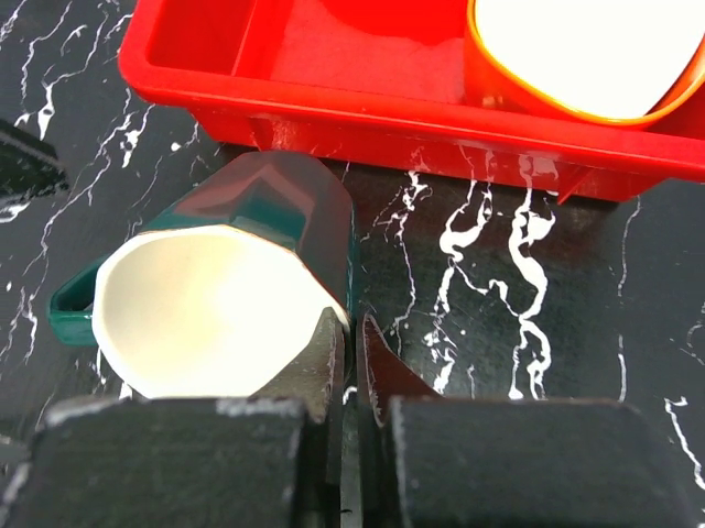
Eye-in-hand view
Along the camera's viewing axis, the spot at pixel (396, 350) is 0.105 metres out.
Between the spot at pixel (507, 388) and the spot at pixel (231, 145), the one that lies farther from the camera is the spot at pixel (231, 145).
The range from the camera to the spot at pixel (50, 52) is 0.303 metres.
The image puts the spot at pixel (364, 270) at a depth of 0.253 metres.
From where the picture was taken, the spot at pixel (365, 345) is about 0.108 metres away.
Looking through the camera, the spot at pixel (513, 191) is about 0.260 metres away.
